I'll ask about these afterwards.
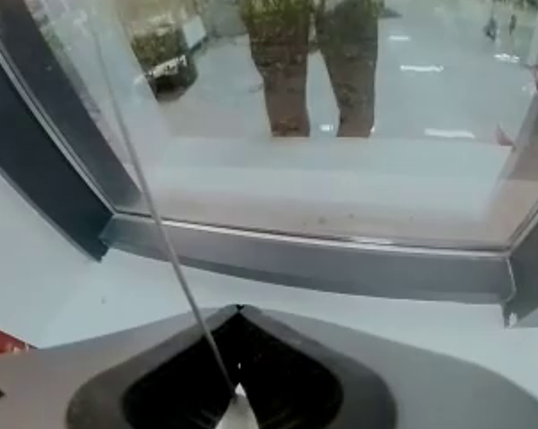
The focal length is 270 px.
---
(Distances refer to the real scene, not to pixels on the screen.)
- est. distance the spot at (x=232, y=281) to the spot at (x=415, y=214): 15 in.
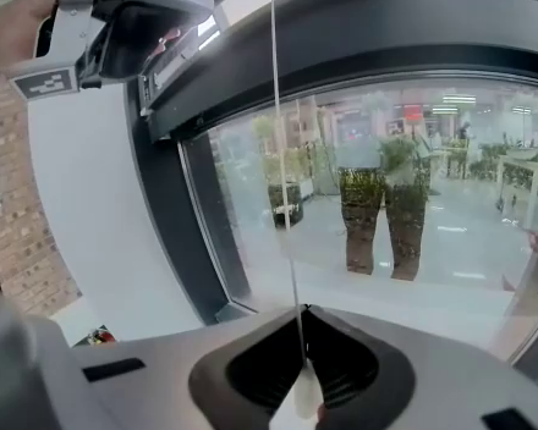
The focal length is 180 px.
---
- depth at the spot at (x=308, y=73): 7 in.
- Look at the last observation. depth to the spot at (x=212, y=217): 22 in.
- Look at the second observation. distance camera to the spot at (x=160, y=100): 13 in.
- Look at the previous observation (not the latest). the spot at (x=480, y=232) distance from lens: 18 in.
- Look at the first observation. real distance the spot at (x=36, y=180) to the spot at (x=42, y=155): 2 in.
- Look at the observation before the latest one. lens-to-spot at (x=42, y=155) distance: 16 in.
